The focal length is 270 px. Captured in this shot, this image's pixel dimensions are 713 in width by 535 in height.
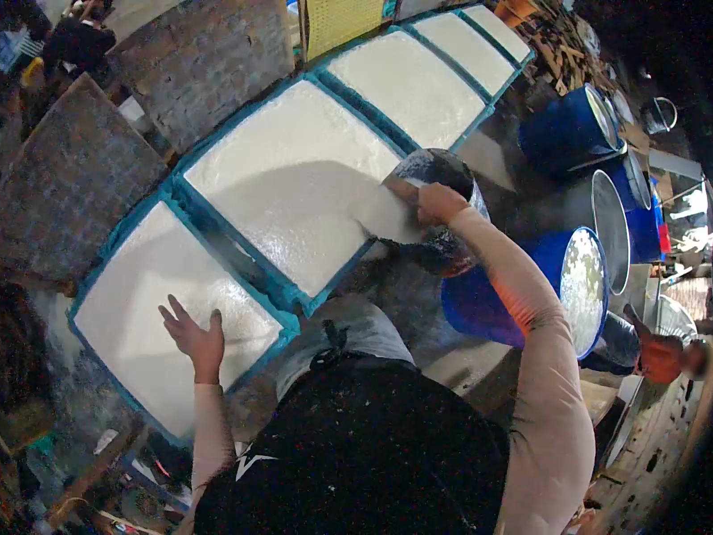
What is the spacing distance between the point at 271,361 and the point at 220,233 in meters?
0.342

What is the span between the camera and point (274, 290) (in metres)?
0.644

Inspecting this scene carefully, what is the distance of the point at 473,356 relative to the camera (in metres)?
1.565

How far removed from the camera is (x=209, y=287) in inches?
23.44

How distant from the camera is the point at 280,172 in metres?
0.662

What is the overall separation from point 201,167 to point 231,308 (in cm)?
37.6

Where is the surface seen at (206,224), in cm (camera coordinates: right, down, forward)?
(-37.1, -10.9, 59.7)

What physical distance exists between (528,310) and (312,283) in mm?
489

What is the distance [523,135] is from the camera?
6.256 feet

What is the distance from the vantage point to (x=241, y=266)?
0.617 metres

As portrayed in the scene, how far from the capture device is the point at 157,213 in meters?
0.552

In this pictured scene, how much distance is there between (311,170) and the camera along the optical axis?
0.682 m

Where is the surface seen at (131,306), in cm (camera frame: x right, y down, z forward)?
(-58.6, 10.6, 53.2)

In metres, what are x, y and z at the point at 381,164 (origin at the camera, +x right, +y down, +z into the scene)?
(0.075, -0.289, 0.729)

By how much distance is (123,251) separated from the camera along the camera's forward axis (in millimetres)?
515
